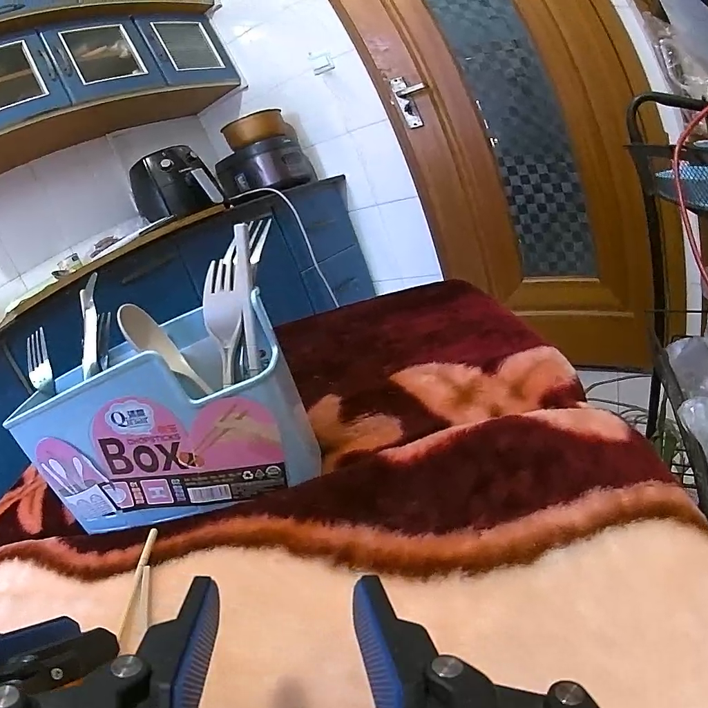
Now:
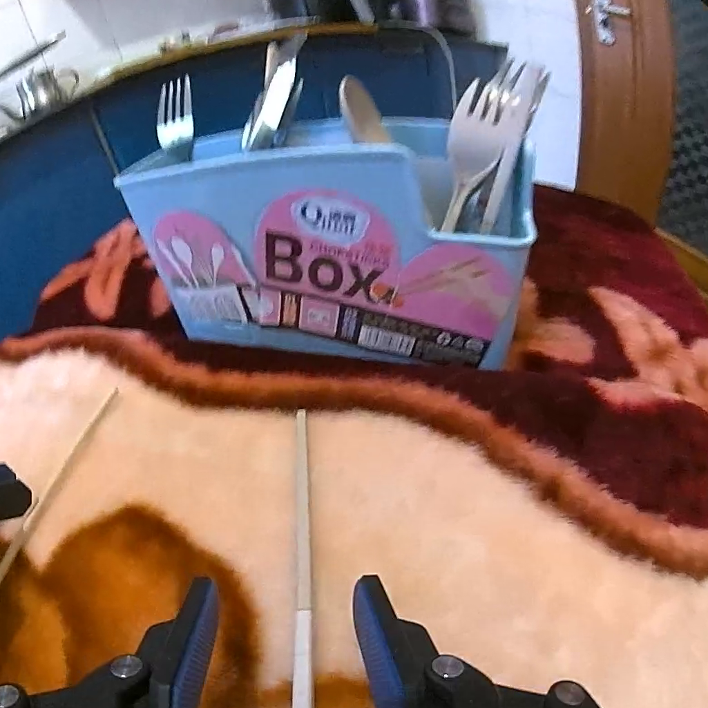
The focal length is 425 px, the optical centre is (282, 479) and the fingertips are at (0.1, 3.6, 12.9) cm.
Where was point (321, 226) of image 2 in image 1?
[127, 424]
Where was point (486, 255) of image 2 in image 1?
[240, 399]
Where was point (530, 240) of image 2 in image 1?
[271, 369]
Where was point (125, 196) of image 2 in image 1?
[14, 433]
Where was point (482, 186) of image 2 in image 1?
[242, 343]
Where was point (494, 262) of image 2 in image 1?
[249, 401]
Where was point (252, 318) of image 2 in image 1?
[117, 506]
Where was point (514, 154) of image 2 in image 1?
[249, 307]
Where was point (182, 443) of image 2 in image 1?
[85, 608]
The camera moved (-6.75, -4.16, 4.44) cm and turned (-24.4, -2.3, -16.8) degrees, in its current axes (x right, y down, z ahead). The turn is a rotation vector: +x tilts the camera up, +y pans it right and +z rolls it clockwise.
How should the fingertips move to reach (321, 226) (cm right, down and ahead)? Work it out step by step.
In image 1: (127, 424)
Lens distortion: too large to triangulate
Estimated depth ≈ 14.6 cm
Right of the camera ≈ 1.5 cm
Down from the camera ≈ -10.0 cm
Offset = (right, down, depth) - fingertips = (1.5, -10.0, 14.6) - (0.1, 3.6, 12.9) = (1.4, -13.6, 1.7) cm
If I closed now, would that point be between the fingertips? no
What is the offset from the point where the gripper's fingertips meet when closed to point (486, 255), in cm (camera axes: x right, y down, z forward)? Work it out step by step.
In image 1: (240, 399)
Lens distortion: too large to triangulate
Estimated depth ≈ 13.3 cm
Right of the camera ≈ 7.8 cm
Down from the camera ≈ -8.7 cm
Offset = (right, down, depth) - fingertips = (7.8, -8.7, 13.3) - (0.1, 3.6, 12.9) = (7.7, -12.3, 0.4) cm
If I closed now, would that point be between the fingertips? no
